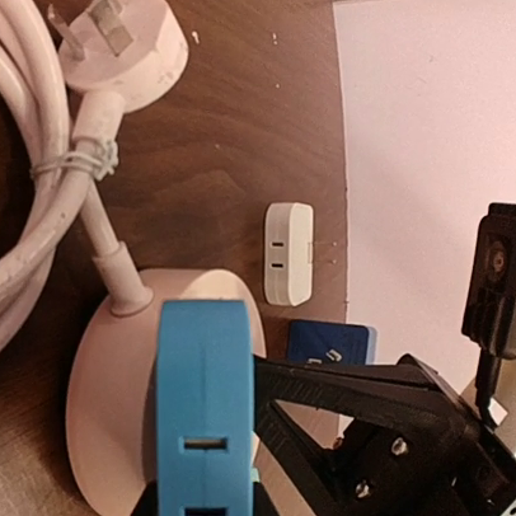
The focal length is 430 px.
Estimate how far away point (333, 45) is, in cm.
41.1
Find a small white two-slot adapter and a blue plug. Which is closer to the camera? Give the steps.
Small white two-slot adapter: pixel (290, 252), depth ≈ 25.2 cm
Blue plug: pixel (207, 434), depth ≈ 6.6 cm
Comparison: 6.6 < 25.2
Answer: blue plug
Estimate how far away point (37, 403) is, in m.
0.116
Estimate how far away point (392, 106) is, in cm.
46.8
